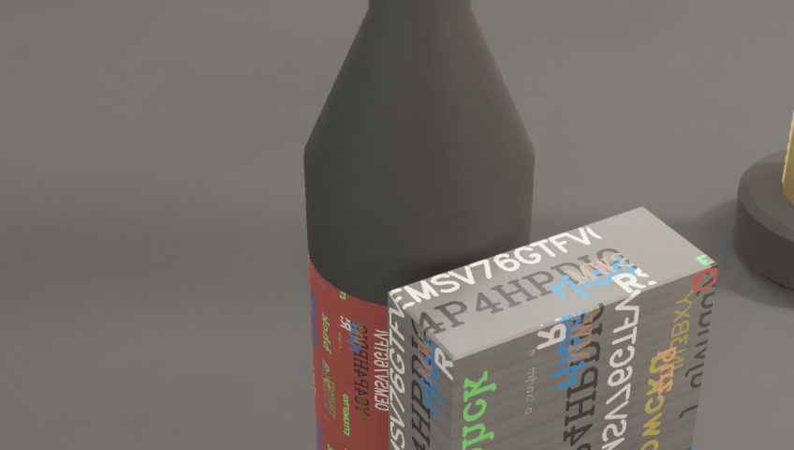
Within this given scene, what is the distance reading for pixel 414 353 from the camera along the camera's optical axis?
43.3 centimetres

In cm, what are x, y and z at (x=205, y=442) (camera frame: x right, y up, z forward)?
(-8.4, -9.5, 63.1)

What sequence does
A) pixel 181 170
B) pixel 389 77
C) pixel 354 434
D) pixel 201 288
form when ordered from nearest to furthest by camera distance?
1. pixel 389 77
2. pixel 354 434
3. pixel 201 288
4. pixel 181 170

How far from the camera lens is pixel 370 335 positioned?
0.47 m

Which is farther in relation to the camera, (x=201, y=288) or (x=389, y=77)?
(x=201, y=288)

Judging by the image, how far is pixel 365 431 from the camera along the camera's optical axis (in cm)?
49.6

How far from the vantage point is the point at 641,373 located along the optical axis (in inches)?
18.01

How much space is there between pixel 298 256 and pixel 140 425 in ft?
0.48

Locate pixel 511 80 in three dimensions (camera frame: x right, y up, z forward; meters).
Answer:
(0.073, 0.092, 0.915)

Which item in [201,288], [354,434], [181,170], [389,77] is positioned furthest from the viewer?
[181,170]

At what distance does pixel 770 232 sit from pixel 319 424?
0.972 ft

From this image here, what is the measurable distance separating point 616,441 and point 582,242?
6.7 cm

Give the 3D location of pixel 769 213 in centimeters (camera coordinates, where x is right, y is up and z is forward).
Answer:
(18.6, 0.6, 71.9)

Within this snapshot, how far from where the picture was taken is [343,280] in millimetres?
467

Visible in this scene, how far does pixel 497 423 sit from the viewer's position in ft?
1.42

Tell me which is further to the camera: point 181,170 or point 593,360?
point 181,170

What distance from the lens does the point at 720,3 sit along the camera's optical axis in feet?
3.32

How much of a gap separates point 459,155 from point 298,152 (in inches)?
16.06

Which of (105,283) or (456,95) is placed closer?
(456,95)

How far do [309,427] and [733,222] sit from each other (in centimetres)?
26.2

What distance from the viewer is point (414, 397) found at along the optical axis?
442 mm

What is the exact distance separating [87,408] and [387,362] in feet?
0.74

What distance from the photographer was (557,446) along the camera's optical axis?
45.4 centimetres
